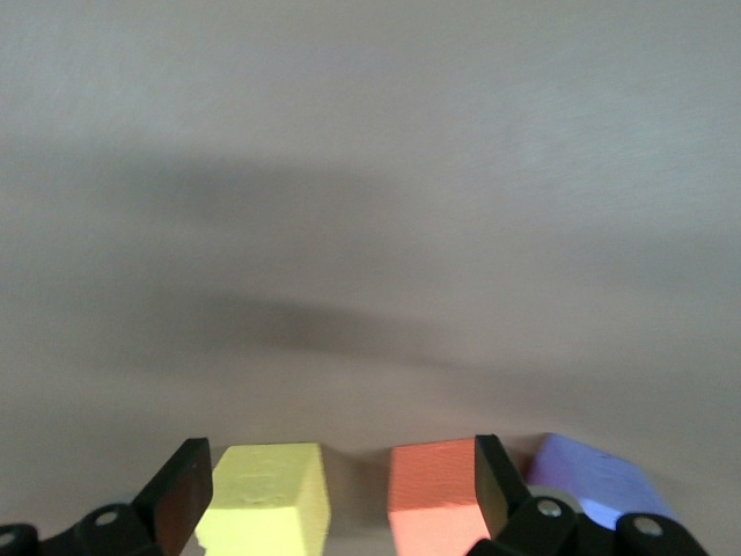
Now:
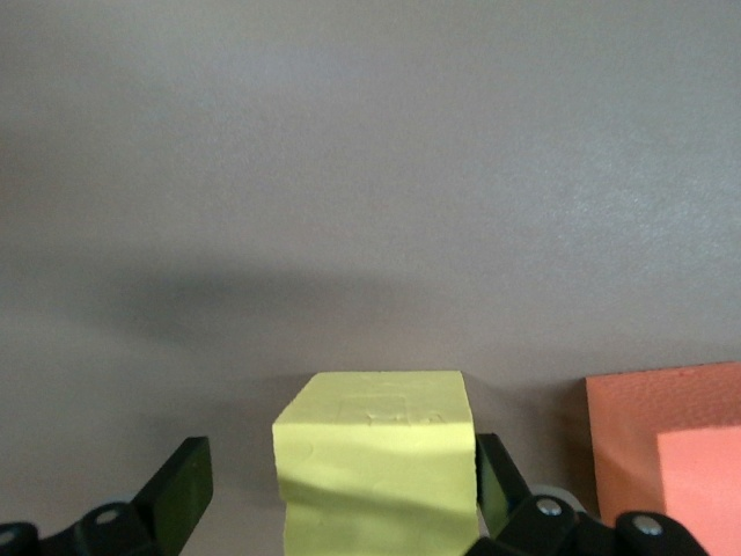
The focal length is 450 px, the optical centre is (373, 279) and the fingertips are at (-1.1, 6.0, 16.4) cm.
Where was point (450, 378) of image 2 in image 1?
[306, 455]
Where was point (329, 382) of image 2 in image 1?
[232, 460]
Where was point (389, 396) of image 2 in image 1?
[262, 476]
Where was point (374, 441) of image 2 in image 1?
[244, 518]
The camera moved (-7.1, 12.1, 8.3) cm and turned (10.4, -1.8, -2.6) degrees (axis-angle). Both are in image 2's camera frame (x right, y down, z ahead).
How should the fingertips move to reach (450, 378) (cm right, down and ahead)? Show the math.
In image 1: (306, 455)
Lens distortion: small
With the camera's turn undone = (306, 455) rotated by (-10.4, 1.8, 2.6) degrees = (304, 553)
Shift in y = 553 − 378 = 175 px
Pixels from centre = 553 − 279 = 274 px
Depth = (focal length × move down − pixels from centre × move ahead) ÷ shift = (450 × 12.1 − 274 × 8.3) ÷ 175 = (5445 − 2274.2) ÷ 175 = 3170.8 ÷ 175 = 18.1 cm
Right of the camera = (x − centre x) × depth ÷ focal length = (450 − 373) × 18.1 ÷ 450 = 3.1 cm
Down from the camera = (y − centre y) × depth ÷ focal length = (378 − 279) × 18.1 ÷ 450 = 4.0 cm
From the fingertips = (right, down, depth) − fingertips = (3.1, 4.0, 18.1) − (-1.1, 6.0, 16.4) = (4.2, -2.0, 1.7) cm
Would the fingertips close on that exact spot? no
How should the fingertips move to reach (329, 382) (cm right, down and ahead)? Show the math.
In image 1: (232, 460)
Lens distortion: small
With the camera's turn undone = (232, 460) rotated by (-10.4, 1.8, 2.6) degrees = (224, 554)
Shift in y = 554 − 382 = 172 px
Pixels from centre = 554 − 279 = 275 px
Depth = (focal length × move down − pixels from centre × move ahead) ÷ shift = (450 × 12.1 − 275 × 8.3) ÷ 172 = (5445 − 2282.5) ÷ 172 = 3162.5 ÷ 172 = 18.4 cm
Right of the camera = (x − centre x) × depth ÷ focal length = (329 − 373) × 18.4 ÷ 450 = -1.8 cm
Down from the camera = (y − centre y) × depth ÷ focal length = (382 − 279) × 18.4 ÷ 450 = 4.2 cm
From the fingertips = (right, down, depth) − fingertips = (-1.8, 4.2, 18.4) − (-1.1, 6.0, 16.4) = (-0.7, -1.8, 2.0) cm
Would the fingertips close on that exact spot? no
